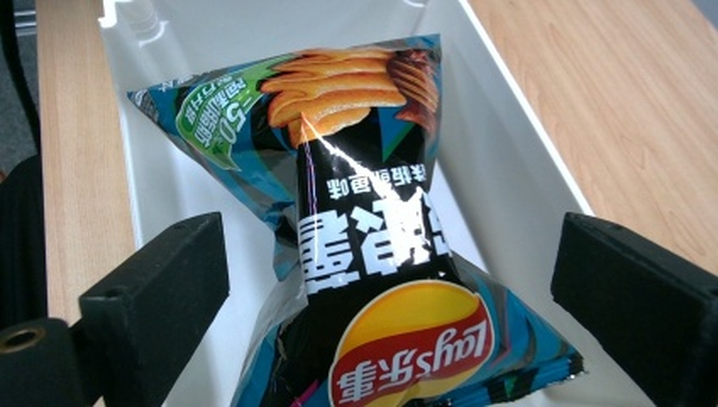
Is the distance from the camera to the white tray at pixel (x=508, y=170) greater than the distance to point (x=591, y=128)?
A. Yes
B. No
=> B
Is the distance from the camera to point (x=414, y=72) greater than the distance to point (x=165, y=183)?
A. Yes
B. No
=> B
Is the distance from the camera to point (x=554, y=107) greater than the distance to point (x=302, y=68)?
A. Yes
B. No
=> A
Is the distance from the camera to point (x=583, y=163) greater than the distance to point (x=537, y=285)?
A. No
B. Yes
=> B
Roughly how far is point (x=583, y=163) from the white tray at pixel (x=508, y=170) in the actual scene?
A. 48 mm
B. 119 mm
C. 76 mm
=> B
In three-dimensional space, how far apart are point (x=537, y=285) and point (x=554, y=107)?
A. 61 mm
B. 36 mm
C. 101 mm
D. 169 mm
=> D
